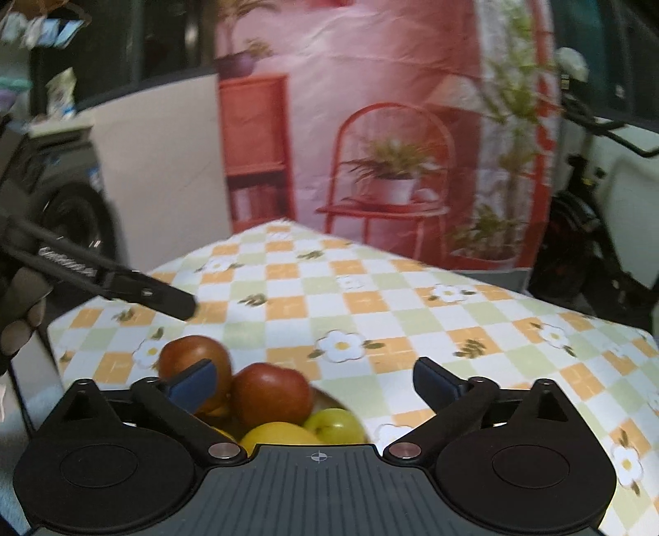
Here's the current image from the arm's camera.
[request] What's the camera depth reading for the spot at (303, 322)?
1: 39.2 cm
2: 22.0 cm
3: 69.7 cm
[reply] 1: 39.2 cm
[request] Depth-wise, the spot at (386, 217) or the spot at (360, 86): which comes first?
1: the spot at (360, 86)
2: the spot at (386, 217)
[reply] 1: the spot at (360, 86)
[request] What's the depth to the spot at (283, 120)?
1: 80.1 cm
2: 49.5 cm
3: 210.0 cm
4: 129.7 cm
[reply] 1: 80.1 cm
[request] From the camera's point of view, is the spot at (302, 256) or the spot at (461, 252) farther away?
1: the spot at (461, 252)
2: the spot at (302, 256)
[reply] 1: the spot at (461, 252)
[request] distance from camera to the spot at (391, 238)?
1: 59.6 cm
2: 34.8 cm
3: 175.1 cm
4: 102.2 cm
[reply] 4: 102.2 cm
[request] What is the Euclidean distance between the spot at (302, 256) and the spot at (360, 86)?
1: 42.1 cm
2: 59.5 cm
3: 29.8 cm
4: 84.1 cm
[reply] 2: 59.5 cm
[request] In three-dimensional space, how far apart are the spot at (391, 238) and the spot at (386, 217)?
1: 11.6 cm
2: 7.9 cm
[reply] 2: 7.9 cm
